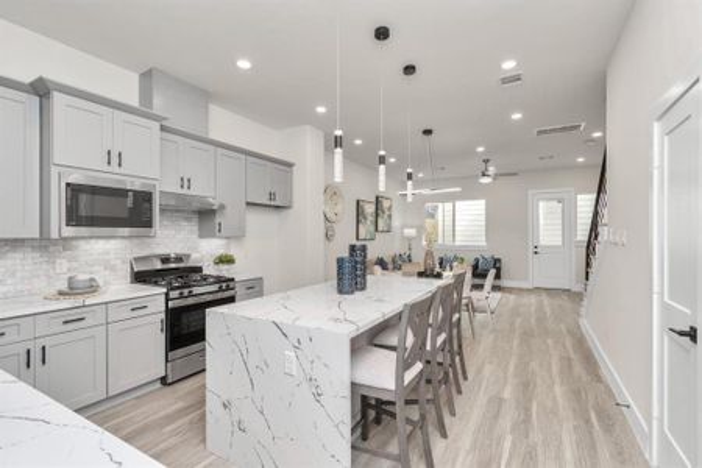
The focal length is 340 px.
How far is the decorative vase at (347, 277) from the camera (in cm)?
260.4
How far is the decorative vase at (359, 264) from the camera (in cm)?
273.2
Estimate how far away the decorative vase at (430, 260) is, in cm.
507.8
